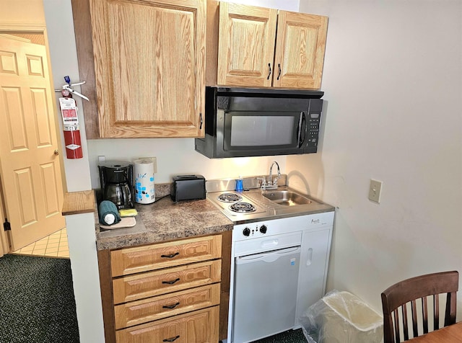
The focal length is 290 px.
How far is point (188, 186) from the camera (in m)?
1.989
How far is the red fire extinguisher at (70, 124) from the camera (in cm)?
142.5
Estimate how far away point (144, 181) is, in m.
1.869
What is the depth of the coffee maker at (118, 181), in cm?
175.6
